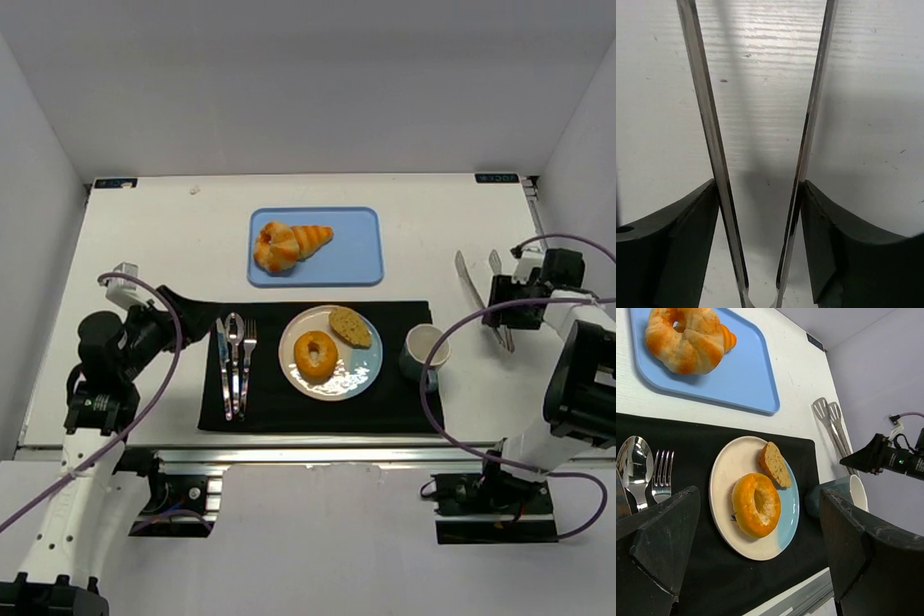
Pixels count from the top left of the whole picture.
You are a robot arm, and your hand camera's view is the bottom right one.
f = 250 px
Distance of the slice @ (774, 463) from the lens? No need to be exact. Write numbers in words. Forty-five centimetres
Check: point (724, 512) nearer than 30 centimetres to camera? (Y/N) N
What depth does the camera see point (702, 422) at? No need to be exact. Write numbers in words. Forty centimetres
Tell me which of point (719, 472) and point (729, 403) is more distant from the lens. Point (729, 403)
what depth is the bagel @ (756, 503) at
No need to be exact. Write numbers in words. Forty centimetres
